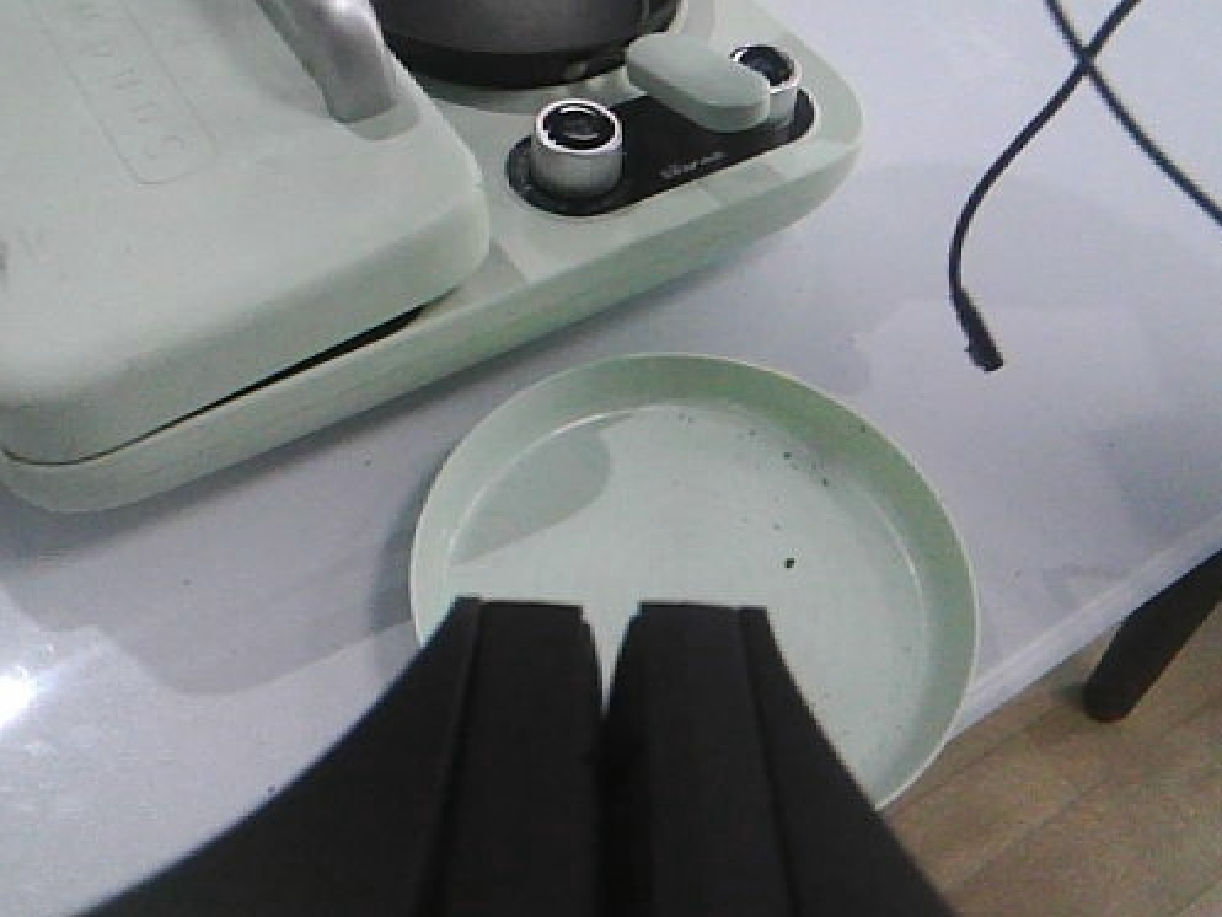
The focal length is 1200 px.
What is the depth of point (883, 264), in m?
0.521
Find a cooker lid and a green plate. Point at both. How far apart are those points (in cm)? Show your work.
Cooker lid: pixel (114, 99), depth ≈ 38.4 cm
Green plate: pixel (906, 620), depth ≈ 40.7 cm
Gap in the image plane ≈ 30.7 cm
Depth gap = 40.7 - 38.4 = 2.3 cm
Distance = √(gap in the image plane² + depth gap²) = √(30.7² + 2.3²) = 30.8 cm
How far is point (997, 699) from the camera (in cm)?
39.8
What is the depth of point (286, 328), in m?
0.360
